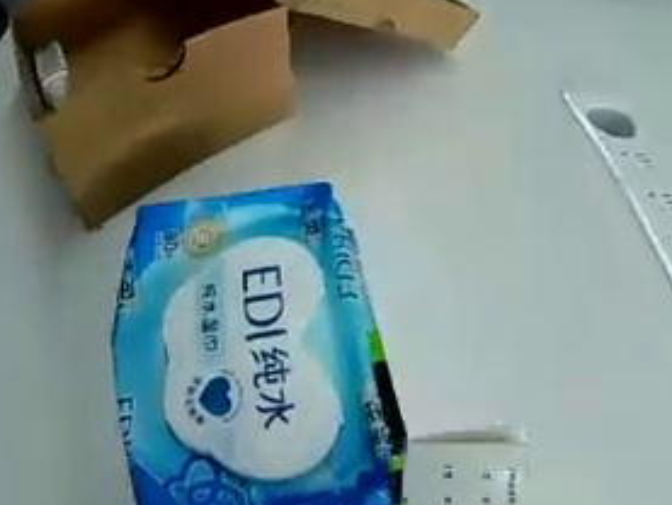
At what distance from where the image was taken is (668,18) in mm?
515

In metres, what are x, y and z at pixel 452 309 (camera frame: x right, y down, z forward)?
(0.060, 0.029, 0.259)

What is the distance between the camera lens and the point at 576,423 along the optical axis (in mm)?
219

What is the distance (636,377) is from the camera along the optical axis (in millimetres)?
233

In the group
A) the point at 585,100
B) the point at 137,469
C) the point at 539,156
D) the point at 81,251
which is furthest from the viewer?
the point at 585,100

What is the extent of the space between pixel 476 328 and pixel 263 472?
13.1cm

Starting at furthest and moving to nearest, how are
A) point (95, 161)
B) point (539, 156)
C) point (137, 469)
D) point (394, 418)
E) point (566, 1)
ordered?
point (566, 1) → point (539, 156) → point (95, 161) → point (394, 418) → point (137, 469)

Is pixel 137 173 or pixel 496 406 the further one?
pixel 137 173

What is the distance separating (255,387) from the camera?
201 mm

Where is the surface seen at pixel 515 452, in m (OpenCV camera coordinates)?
(0.036, 0.040, 0.093)

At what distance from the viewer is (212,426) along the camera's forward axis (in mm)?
193

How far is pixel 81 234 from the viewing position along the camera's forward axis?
307mm

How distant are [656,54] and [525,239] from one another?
0.340m

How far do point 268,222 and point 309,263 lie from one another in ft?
0.110

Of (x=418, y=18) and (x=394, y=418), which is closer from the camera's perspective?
(x=394, y=418)

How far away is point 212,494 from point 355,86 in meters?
0.298

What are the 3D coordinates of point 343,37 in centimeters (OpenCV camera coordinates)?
(-0.4, -18.9, 42.1)

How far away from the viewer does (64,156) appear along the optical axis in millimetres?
259

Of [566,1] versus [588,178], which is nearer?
[588,178]

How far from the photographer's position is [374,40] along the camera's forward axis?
1.373 feet

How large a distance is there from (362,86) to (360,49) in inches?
2.18

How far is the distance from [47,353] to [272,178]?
0.547ft

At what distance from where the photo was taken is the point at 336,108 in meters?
0.360
